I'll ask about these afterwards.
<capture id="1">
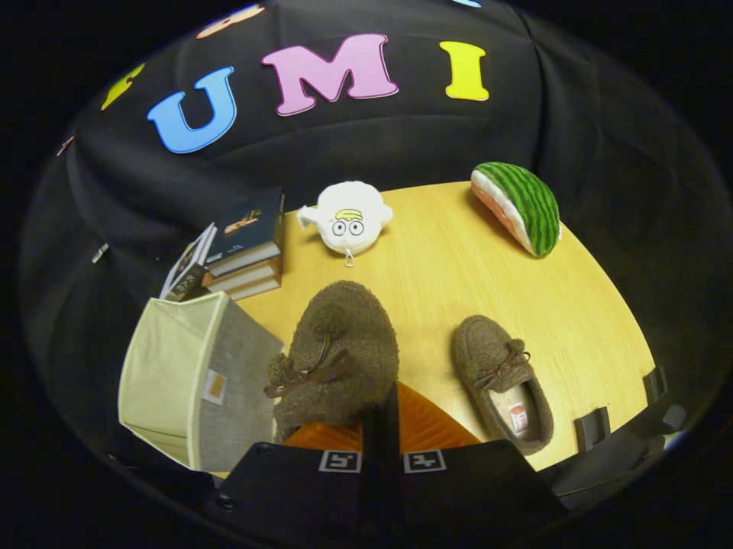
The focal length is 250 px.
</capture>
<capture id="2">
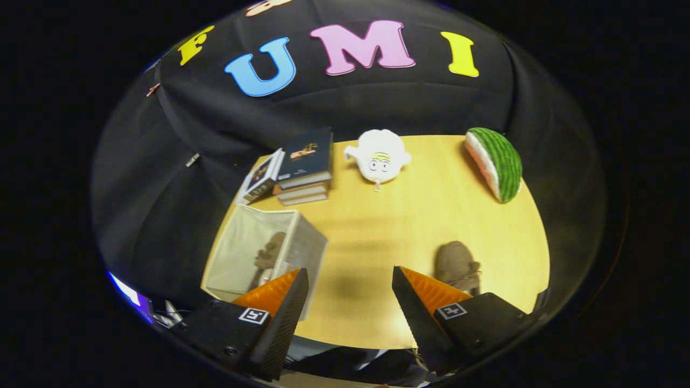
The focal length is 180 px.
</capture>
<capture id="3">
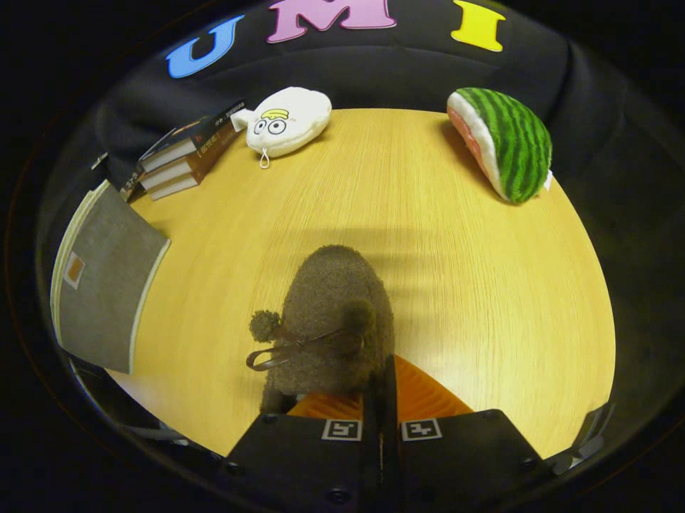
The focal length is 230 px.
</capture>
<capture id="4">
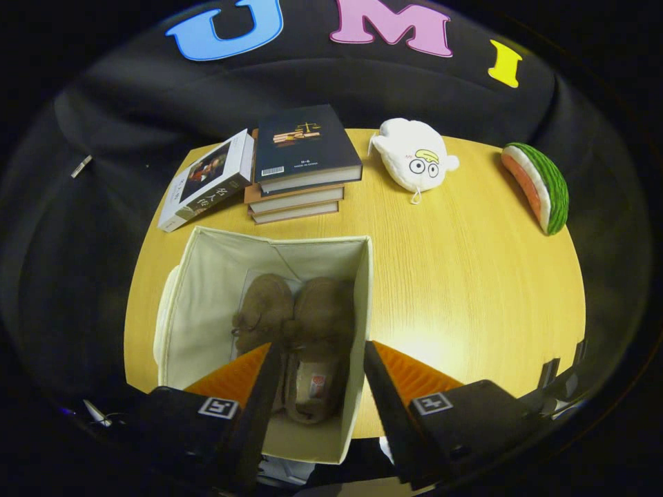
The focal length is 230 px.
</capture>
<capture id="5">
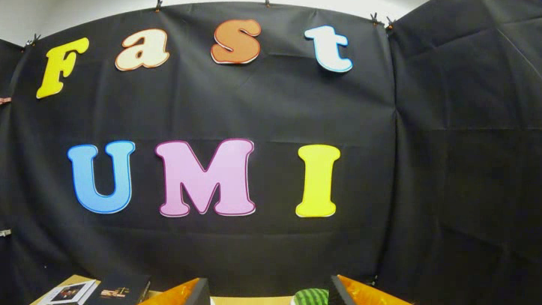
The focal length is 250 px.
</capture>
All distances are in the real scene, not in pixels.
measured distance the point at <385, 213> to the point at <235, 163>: 70.5 cm
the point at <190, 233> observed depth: 83.4 cm
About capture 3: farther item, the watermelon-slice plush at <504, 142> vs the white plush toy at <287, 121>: the white plush toy
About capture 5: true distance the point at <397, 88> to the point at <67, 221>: 164.1 cm
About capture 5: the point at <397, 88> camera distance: 103.0 cm
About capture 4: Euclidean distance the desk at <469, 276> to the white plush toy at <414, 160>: 26.6 cm
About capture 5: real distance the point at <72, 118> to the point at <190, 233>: 76.9 cm
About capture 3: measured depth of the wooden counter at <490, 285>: 20.5 cm
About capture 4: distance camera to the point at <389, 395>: 8.1 cm
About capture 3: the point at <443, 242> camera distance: 24.3 cm
